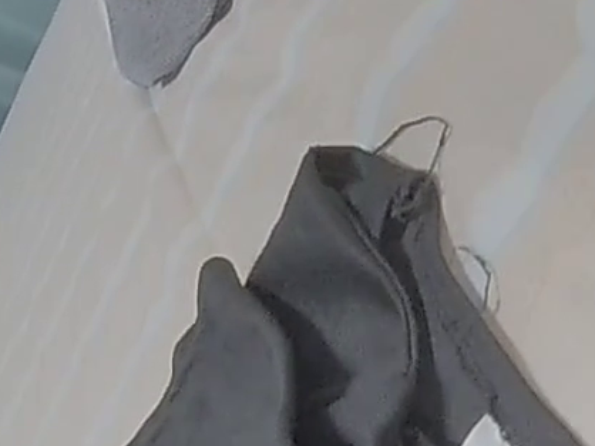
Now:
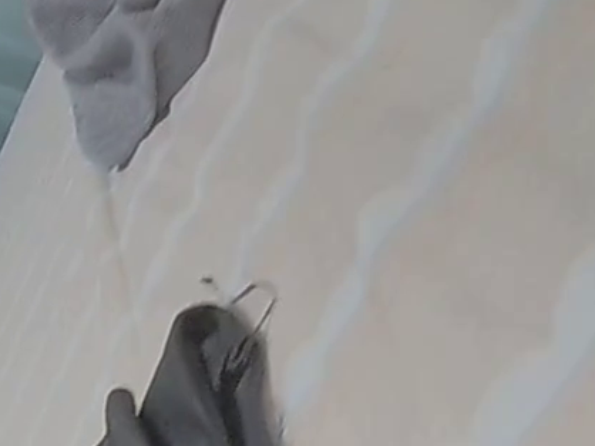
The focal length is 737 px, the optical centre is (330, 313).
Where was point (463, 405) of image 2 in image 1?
out of view
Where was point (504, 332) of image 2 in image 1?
out of view
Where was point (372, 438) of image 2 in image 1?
out of view
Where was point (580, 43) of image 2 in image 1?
out of view
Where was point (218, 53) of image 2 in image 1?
out of view
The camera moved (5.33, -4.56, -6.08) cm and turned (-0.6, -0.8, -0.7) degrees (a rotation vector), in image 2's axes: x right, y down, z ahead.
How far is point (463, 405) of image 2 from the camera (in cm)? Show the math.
Same point in image 1: out of view, so can't triangulate
Depth ≈ 16.9 cm
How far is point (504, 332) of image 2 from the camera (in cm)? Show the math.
Same point in image 1: out of view, so can't triangulate
Depth ≈ 16.4 cm
